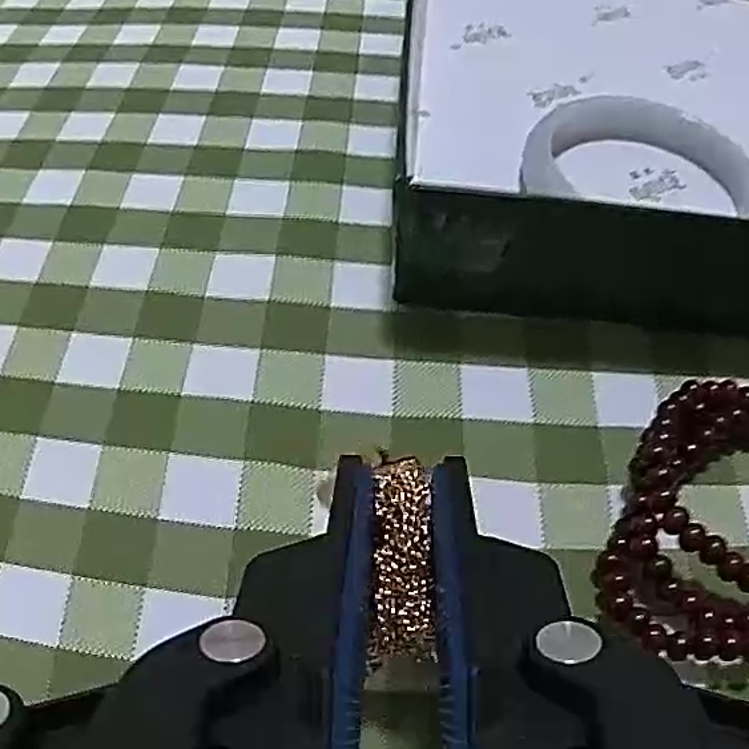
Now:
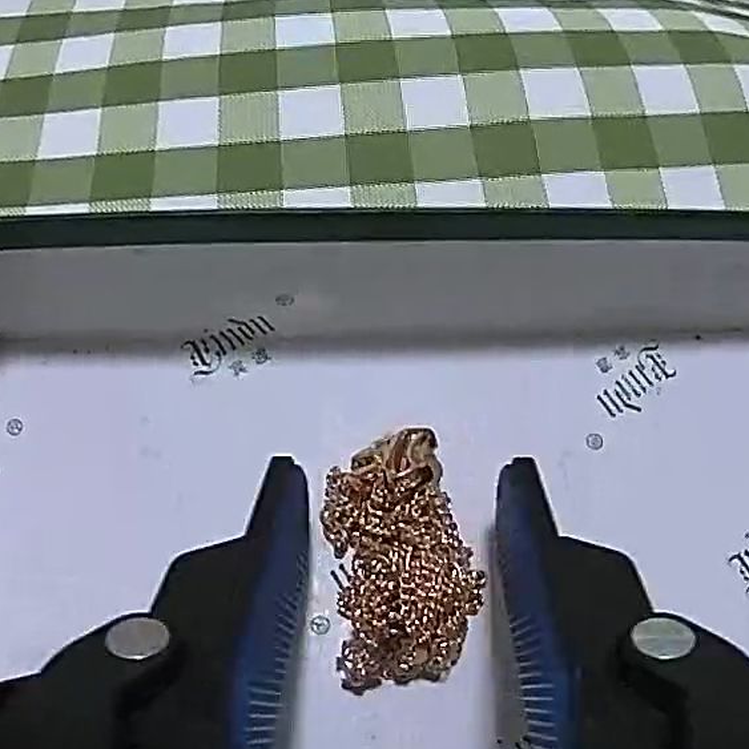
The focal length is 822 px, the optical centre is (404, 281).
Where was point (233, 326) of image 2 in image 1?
out of view
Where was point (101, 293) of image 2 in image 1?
out of view
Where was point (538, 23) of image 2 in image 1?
out of view
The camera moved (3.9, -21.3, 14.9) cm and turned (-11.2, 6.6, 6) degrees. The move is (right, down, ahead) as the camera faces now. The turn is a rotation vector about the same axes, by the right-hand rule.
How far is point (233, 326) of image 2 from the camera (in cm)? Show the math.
Same point in image 1: out of view, so can't triangulate
Depth ≈ 14.2 cm
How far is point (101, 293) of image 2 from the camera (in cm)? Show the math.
Same point in image 1: out of view, so can't triangulate
Depth ≈ 13.2 cm
